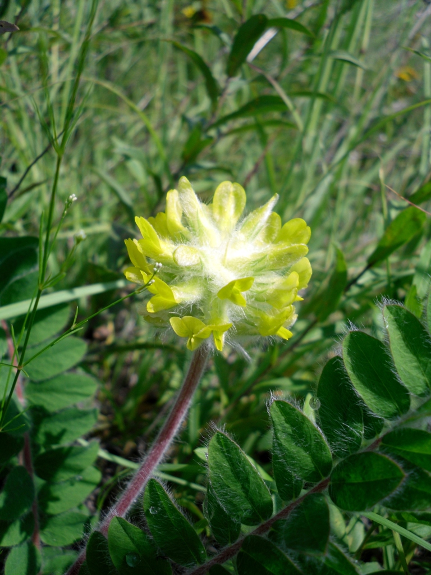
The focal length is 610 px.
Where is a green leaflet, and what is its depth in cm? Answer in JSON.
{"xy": [339, 409], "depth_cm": 13.1}
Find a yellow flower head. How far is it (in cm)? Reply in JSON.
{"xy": [219, 267], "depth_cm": 15.0}
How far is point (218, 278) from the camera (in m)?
0.147
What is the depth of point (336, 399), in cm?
13.3
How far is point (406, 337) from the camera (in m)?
0.129
